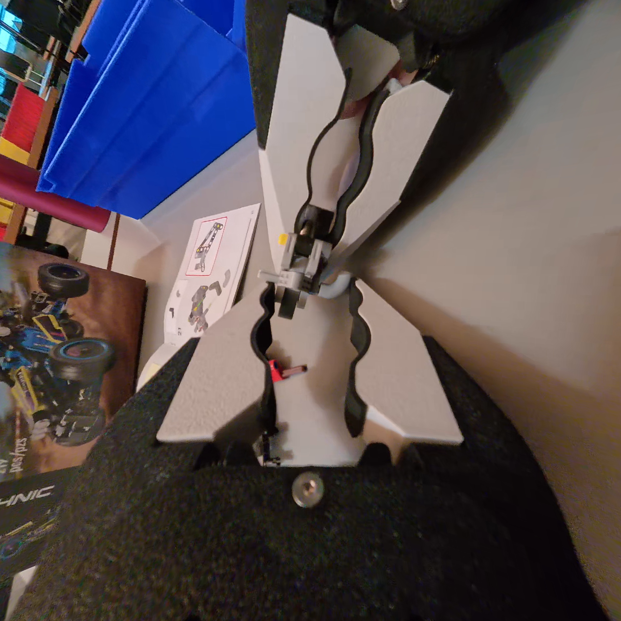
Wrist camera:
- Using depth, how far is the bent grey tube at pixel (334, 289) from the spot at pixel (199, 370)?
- Around 78 millimeters.
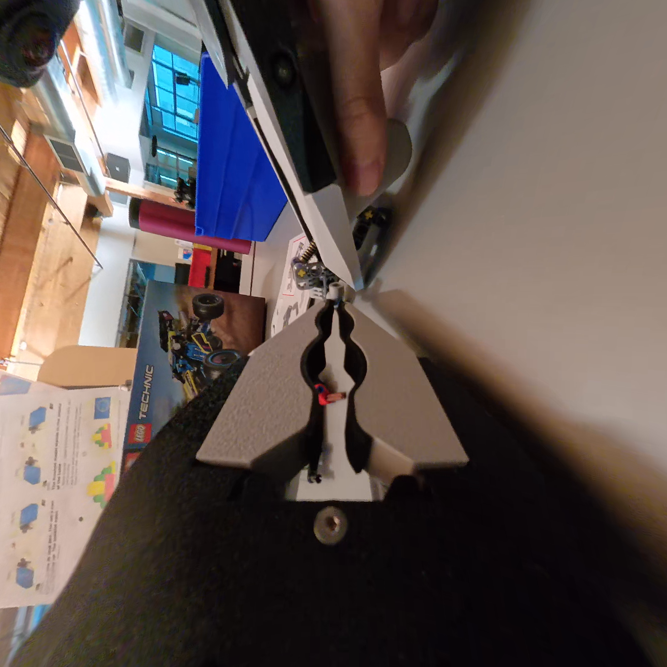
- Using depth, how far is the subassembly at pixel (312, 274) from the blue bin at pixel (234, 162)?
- Around 210 millimeters.
